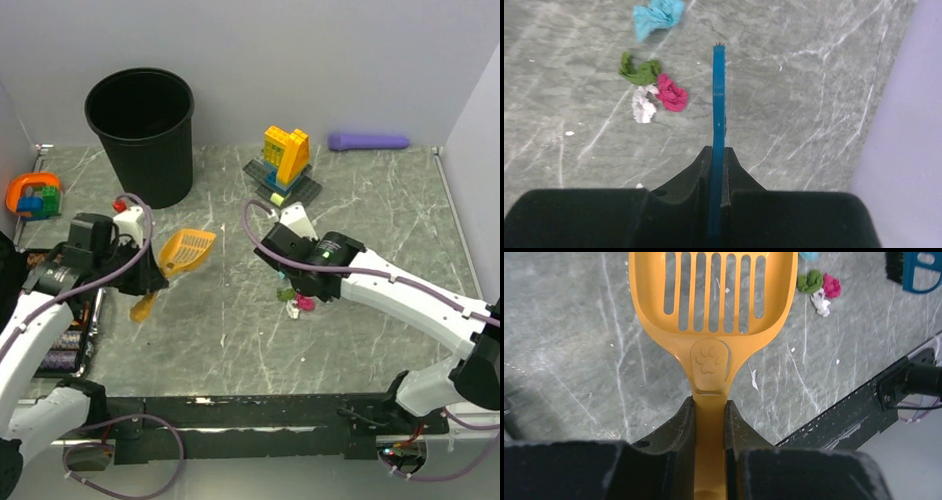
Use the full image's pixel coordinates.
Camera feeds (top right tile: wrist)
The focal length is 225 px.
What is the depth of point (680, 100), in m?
0.28
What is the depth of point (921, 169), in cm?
39.7
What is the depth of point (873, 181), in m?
0.47
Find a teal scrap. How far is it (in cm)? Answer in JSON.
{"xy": [657, 15], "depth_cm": 25.3}
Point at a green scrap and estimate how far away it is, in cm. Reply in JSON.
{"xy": [638, 71], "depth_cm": 25.1}
